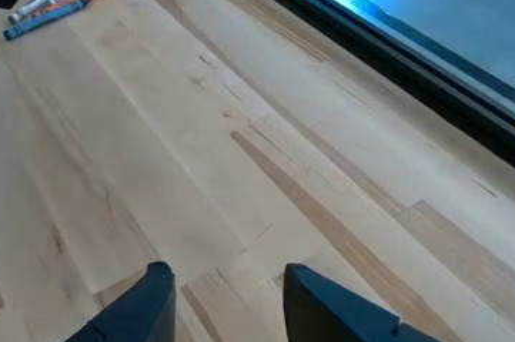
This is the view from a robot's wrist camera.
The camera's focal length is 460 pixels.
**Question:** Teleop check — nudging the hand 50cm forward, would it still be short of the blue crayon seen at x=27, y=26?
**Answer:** no

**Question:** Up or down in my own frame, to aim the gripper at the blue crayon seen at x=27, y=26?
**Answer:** up

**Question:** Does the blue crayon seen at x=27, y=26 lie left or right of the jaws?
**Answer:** left

